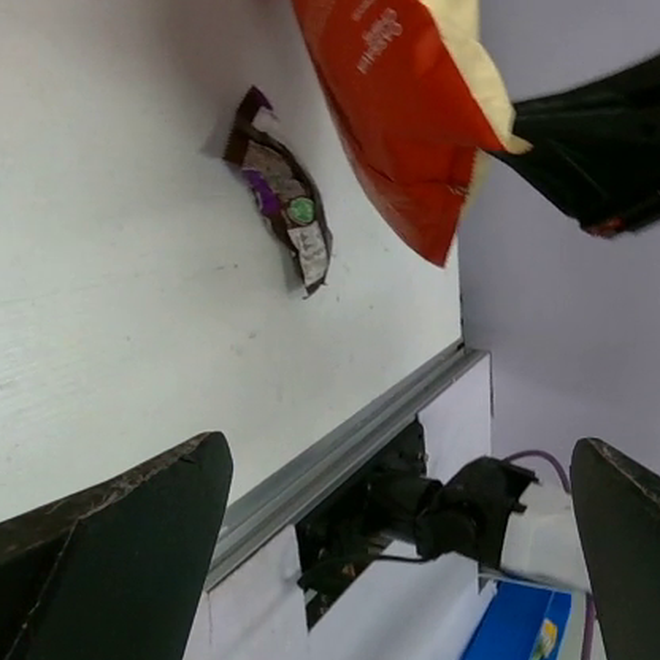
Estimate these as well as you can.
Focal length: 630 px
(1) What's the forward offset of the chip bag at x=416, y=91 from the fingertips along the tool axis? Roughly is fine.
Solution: 19cm forward.
